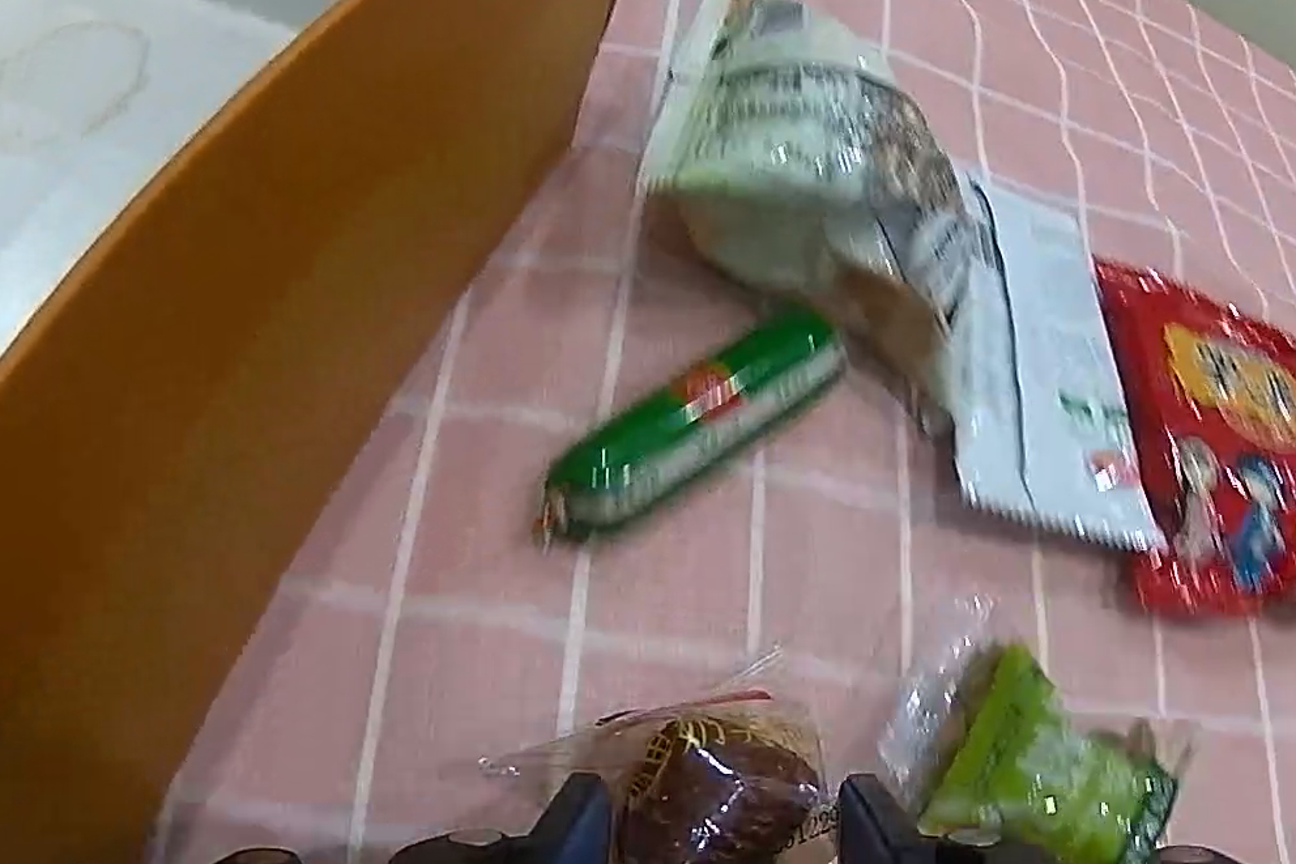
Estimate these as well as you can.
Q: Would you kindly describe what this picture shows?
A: A gripper's dark tips are around a dark brown item in clear wrapping, with other packaged items lying nearby, including a green tube-shaped one and a red packet.
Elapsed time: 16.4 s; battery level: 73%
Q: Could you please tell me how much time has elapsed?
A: The elapsed time is 16.4 s.
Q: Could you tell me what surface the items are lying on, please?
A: They are lying on a pink cloth with a white grid pattern.
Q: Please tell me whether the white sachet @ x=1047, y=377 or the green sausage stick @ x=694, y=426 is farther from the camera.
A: white sachet
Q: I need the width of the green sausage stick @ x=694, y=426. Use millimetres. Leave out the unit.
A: 21
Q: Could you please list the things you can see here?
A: Several packaged snacks, gripper tips, checked cloth, orange-brown curved object
